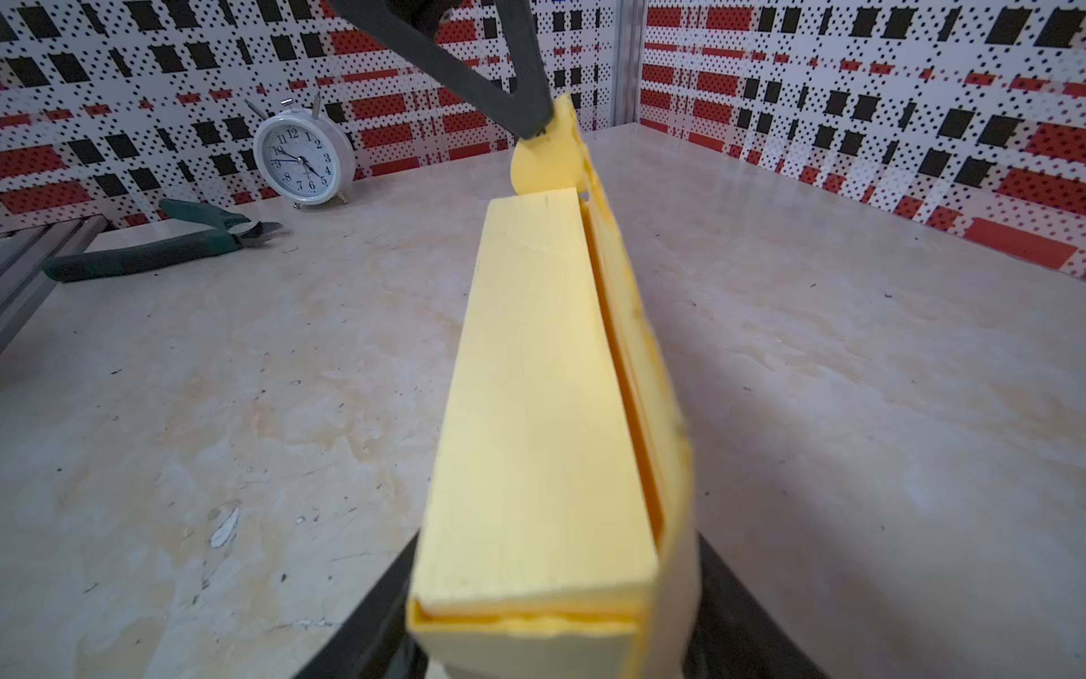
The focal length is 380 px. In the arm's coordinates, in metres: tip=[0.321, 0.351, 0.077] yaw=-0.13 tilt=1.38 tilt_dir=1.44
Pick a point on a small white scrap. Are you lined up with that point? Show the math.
Small white scrap: at (224, 533)
Where the gripper would land if lowered straight down: (546, 548)
Error right in the image ≈ -0.144 m
Error up in the image ≈ 0.040 m
Image right, in the arm's axes = (cos(yaw), sin(yaw)) = (cos(-0.13), sin(-0.13)) = (0.992, -0.130)
Image up, in the arm's axes = (-sin(yaw), cos(yaw)) = (0.130, 0.992)
Move = error right · image right + error up · image up = -0.144 · (0.992, -0.130) + 0.040 · (0.130, 0.992) = (-0.138, 0.058) m
Goal = tip + move = (0.321, 0.351) + (-0.138, 0.058) = (0.183, 0.409) m
Distance to move = √((-0.138)² + 0.058²) = 0.150 m
Lined up (within 0.02 m)? 0.150 ≥ 0.02, so no
